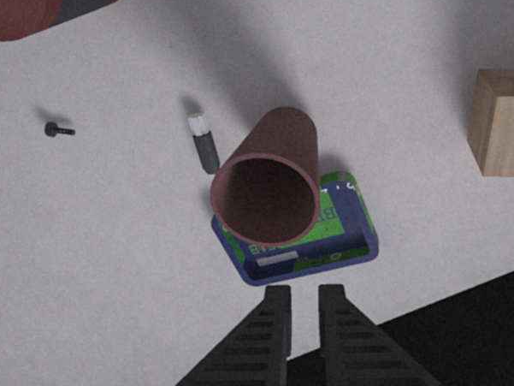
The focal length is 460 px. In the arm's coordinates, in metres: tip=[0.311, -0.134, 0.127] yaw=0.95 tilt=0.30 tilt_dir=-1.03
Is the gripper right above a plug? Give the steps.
Plug: at (204, 143)
Going straight down, the gripper lands at: (336, 92)
Error right in the picture ≈ -0.099 m
Error up in the picture ≈ -0.039 m
Picture right, in the arm's axes = (cos(yaw), sin(yaw)) = (cos(0.95), sin(0.95)) = (0.582, 0.813)
Picture up, in the arm's axes = (-sin(yaw), cos(yaw)) = (-0.813, 0.582)
Move = error right * picture right + error up * picture up = -0.099 * (0.582, 0.813) + (-0.039) * (-0.813, 0.582) = (-0.026, -0.103) m
Goal = tip + move = (0.311, -0.134) + (-0.026, -0.103) = (0.285, -0.237) m
Distance to move = sqrt((-0.026)^2 + (-0.103)^2) = 0.106 m
Lined up (within 0.02 m)? 0.106 >= 0.02, so no
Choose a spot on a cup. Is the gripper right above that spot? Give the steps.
Cup: at (271, 186)
Going straight down, the gripper lands at: (336, 92)
Error right in the picture ≈ -0.044 m
Error up in the picture ≈ -0.057 m
Picture right, in the arm's axes = (cos(yaw), sin(yaw)) = (cos(0.95), sin(0.95)) = (0.582, 0.813)
Picture up, in the arm's axes = (-sin(yaw), cos(yaw)) = (-0.813, 0.582)
Move = error right * picture right + error up * picture up = -0.044 * (0.582, 0.813) + (-0.057) * (-0.813, 0.582) = (0.021, -0.069) m
Goal = tip + move = (0.311, -0.134) + (0.021, -0.069) = (0.332, -0.203) m
Distance to move = sqrt(0.021^2 + (-0.069)^2) = 0.072 m
Lined up (within 0.02 m)? 0.072 >= 0.02, so no
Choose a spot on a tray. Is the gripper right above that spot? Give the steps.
Tray: at (317, 251)
Going straight down, the gripper lands at: (336, 92)
Error right in the picture ≈ -0.013 m
Error up in the picture ≈ -0.145 m
Picture right, in the arm's axes = (cos(yaw), sin(yaw)) = (cos(0.95), sin(0.95)) = (0.582, 0.813)
Picture up, in the arm's axes = (-sin(yaw), cos(yaw)) = (-0.813, 0.582)
Move = error right * picture right + error up * picture up = -0.013 * (0.582, 0.813) + (-0.145) * (-0.813, 0.582) = (0.110, -0.095) m
Goal = tip + move = (0.311, -0.134) + (0.110, -0.095) = (0.421, -0.229) m
Distance to move = sqrt(0.110^2 + (-0.095)^2) = 0.145 m
Lined up (within 0.02 m)? 0.145 >= 0.02, so no
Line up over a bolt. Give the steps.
Bolt: at (55, 130)
Going straight down, the gripper lands at: (336, 92)
Error right in the picture ≈ -0.222 m
Error up in the picture ≈ -0.033 m
Picture right, in the arm's axes = (cos(yaw), sin(yaw)) = (cos(0.95), sin(0.95)) = (0.582, 0.813)
Picture up, in the arm's axes = (-sin(yaw), cos(yaw)) = (-0.813, 0.582)
Move = error right * picture right + error up * picture up = -0.222 * (0.582, 0.813) + (-0.033) * (-0.813, 0.582) = (-0.102, -0.200) m
Goal = tip + move = (0.311, -0.134) + (-0.102, -0.200) = (0.209, -0.334) m
Distance to move = sqrt((-0.102)^2 + (-0.200)^2) = 0.225 m
Lined up before moving (within 0.02 m)? 0.225 >= 0.02, so no
